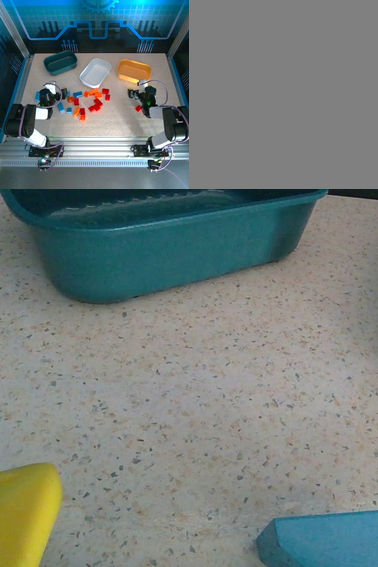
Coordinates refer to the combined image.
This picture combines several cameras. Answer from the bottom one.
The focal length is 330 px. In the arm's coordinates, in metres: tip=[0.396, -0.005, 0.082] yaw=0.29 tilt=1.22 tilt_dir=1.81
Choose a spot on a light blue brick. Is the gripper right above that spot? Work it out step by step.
Light blue brick: pixel (334, 542)
Where the gripper would land: (200, 549)
Gap right in the image ≈ 0.048 m
Gap up in the image ≈ -0.003 m
Image right, in the arm's axes = (cos(yaw), sin(yaw)) = (cos(0.29), sin(0.29)) = (0.958, 0.286)
Image up, in the arm's axes = (-sin(yaw), cos(yaw)) = (-0.286, 0.958)
Move = gap right · image right + gap up · image up = 0.048 · (0.958, 0.286) + (-0.003) · (-0.286, 0.958) = (0.047, 0.011) m
Goal = tip + move = (0.396, -0.005) + (0.047, 0.011) = (0.443, 0.006) m
Length of the move = √(0.047² + 0.011²) = 0.048 m
Lined up (within 0.02 m)? 0.048 ≥ 0.02, so no
